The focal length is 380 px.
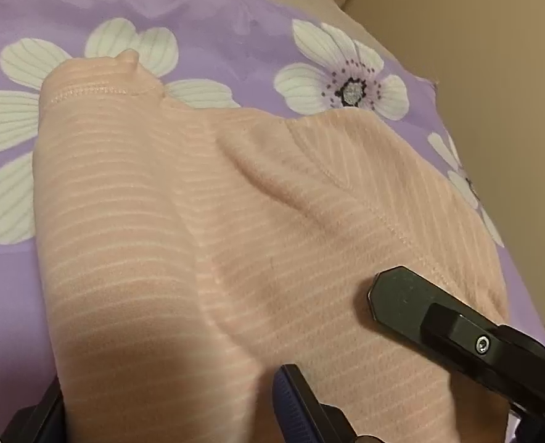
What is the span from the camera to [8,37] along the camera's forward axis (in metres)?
0.25

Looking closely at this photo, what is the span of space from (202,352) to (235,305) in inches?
1.04

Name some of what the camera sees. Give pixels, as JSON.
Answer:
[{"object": "pink striped fleece garment", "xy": [186, 247]}]

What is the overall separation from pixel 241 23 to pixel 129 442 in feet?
1.30

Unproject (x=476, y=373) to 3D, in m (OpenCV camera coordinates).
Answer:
(0.069, 0.044, 0.103)

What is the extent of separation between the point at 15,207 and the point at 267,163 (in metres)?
0.14

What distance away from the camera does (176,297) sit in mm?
109

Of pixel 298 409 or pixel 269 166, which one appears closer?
pixel 298 409

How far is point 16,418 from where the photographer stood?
6.8 cm

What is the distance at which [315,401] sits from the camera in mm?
93

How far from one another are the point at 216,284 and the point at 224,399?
1.66 inches

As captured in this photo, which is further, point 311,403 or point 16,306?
point 16,306

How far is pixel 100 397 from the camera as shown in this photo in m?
0.08

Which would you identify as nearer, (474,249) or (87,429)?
(87,429)

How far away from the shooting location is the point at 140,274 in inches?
4.16

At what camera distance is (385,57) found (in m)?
0.55

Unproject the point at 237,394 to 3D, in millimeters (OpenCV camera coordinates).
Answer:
(-9, 52, 107)

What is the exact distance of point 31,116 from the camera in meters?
0.22
